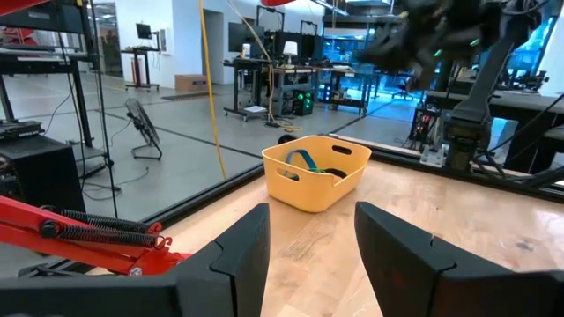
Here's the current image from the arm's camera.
How far must I push the gripper forward so the fingertips line up with the workstation at (333,207) in centimetres? Roughly is fine. Leave out the unit.
=> 34
How much lateral travel brings the tool tip in line with the workstation at (333,207) in centimetres? Roughly is fine. Leave out the unit. Use signs: + is right.
=> 7
